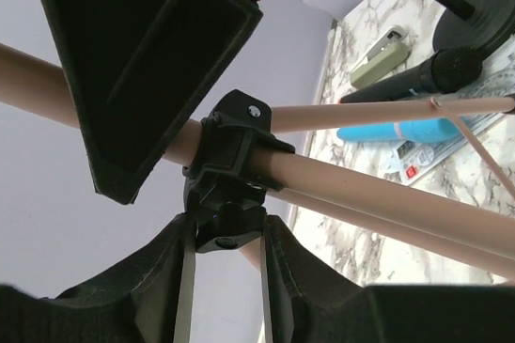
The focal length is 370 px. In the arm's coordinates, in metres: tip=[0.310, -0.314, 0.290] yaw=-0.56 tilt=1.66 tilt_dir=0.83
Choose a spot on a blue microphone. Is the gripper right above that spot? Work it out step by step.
Blue microphone: at (441, 130)
Where the gripper would land: (229, 224)
Gap right in the picture ≈ 0.019 m
Gap up in the picture ≈ 0.217 m
Picture right, in the arm's axes = (cos(yaw), sin(yaw)) = (cos(-0.56), sin(-0.56)) = (0.847, -0.531)
Picture up, in the arm's axes = (-sin(yaw), cos(yaw)) = (0.531, 0.847)
Move = gap right × picture right + gap up × picture up = 0.019 × (0.847, -0.531) + 0.217 × (0.531, 0.847) = (0.131, 0.174) m
New position = tip + move = (0.310, -0.314) + (0.131, 0.174) = (0.441, -0.140) m
Distance to move = √(0.131² + 0.174²) = 0.218 m
Lined up (within 0.02 m)? 0.218 ≥ 0.02, so no
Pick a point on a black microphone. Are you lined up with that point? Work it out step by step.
Black microphone: at (453, 69)
Where the gripper would land: (229, 224)
Gap right in the picture ≈ 0.067 m
Gap up in the picture ≈ 0.270 m
Picture right, in the arm's axes = (cos(yaw), sin(yaw)) = (cos(-0.56), sin(-0.56)) = (0.847, -0.531)
Picture up, in the arm's axes = (-sin(yaw), cos(yaw)) = (0.531, 0.847)
Move = gap right × picture right + gap up × picture up = 0.067 × (0.847, -0.531) + 0.270 × (0.531, 0.847) = (0.200, 0.193) m
New position = tip + move = (0.310, -0.314) + (0.200, 0.193) = (0.510, -0.121) m
Distance to move = √(0.200² + 0.193²) = 0.278 m
Lined up (within 0.02 m)? 0.278 ≥ 0.02, so no
